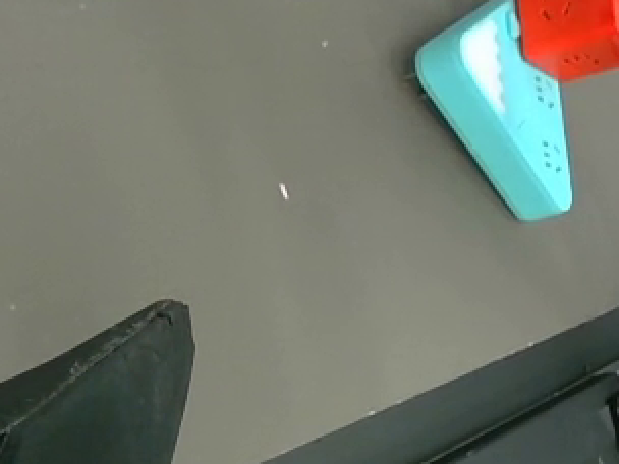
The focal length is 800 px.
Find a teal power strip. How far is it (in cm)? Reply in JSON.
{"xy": [501, 106], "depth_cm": 44.4}
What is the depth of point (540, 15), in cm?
46.7
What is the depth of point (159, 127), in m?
0.35
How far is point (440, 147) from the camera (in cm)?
46.9
